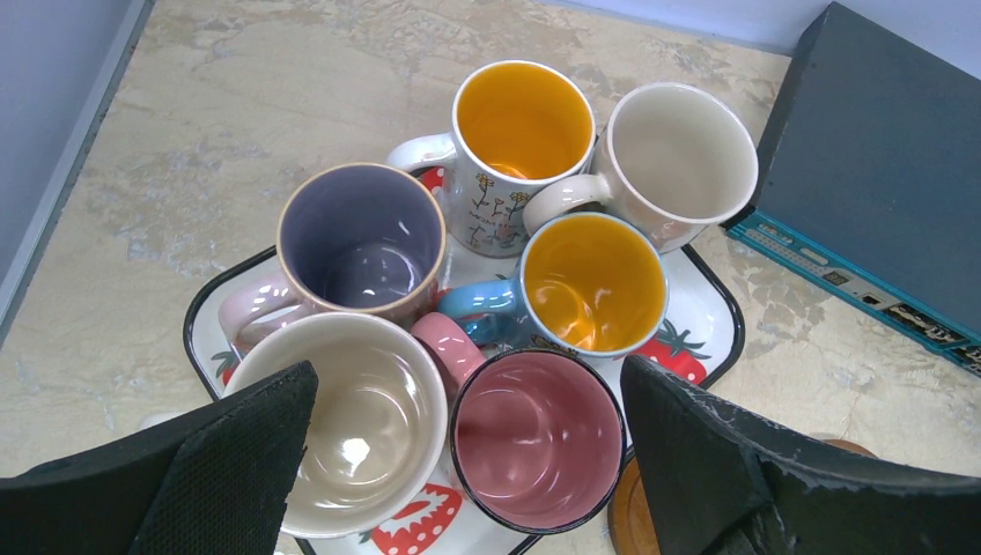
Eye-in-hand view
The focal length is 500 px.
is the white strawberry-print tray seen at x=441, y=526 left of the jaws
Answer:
Yes
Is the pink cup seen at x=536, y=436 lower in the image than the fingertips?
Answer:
Yes
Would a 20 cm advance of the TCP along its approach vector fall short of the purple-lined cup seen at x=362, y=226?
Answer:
No
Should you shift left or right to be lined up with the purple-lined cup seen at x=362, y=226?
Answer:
Left
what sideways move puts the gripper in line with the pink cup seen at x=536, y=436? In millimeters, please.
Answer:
Right by 34 mm
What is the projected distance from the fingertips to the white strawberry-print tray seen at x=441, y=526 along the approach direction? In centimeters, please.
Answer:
1.8 cm
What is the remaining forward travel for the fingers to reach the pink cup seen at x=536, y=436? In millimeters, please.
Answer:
67 mm
